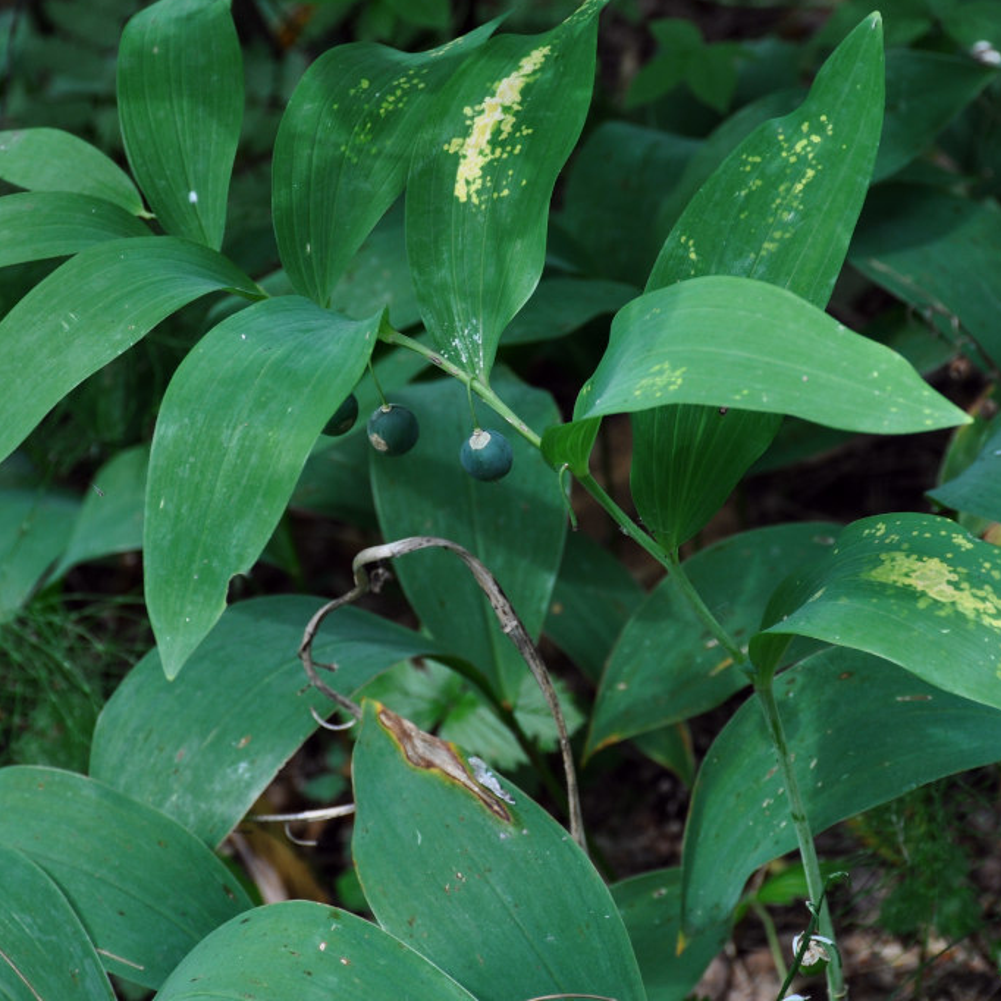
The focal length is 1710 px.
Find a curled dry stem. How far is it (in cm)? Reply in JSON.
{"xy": [499, 611], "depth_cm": 35.9}
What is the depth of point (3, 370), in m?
0.314
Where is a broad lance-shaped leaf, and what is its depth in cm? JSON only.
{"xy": [766, 242], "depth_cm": 33.7}
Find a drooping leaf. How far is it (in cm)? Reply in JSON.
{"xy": [987, 637], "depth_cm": 29.8}
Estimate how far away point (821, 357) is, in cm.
27.6
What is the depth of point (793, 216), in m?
0.337
